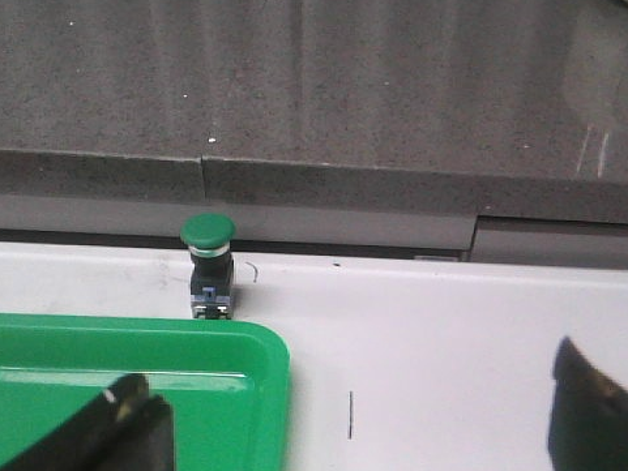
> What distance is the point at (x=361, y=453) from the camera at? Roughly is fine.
That's 40 cm.
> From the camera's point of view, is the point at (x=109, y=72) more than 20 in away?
Yep.
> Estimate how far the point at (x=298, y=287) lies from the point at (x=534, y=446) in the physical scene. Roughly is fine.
22 cm
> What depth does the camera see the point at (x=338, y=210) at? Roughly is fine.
The depth is 54 cm.
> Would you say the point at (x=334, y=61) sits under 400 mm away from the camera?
Nope.
